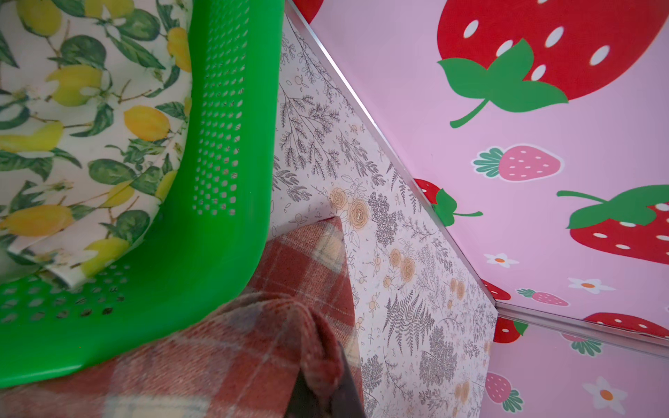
What is the true 3D distance from the spot at pixel (286,100) to the spot at pixel (561,187) (millimeters)? Leave out the unit.
=> 380
the camera and the spot at pixel (561,187) less than 600 millimetres apart?
=> Yes.
Does the spot at pixel (346,108) appear deeper in the image than the spot at pixel (253,222)?
=> Yes.
Does the spot at pixel (566,169) fall at a range of less than 200 millimetres from the camera?
=> No.
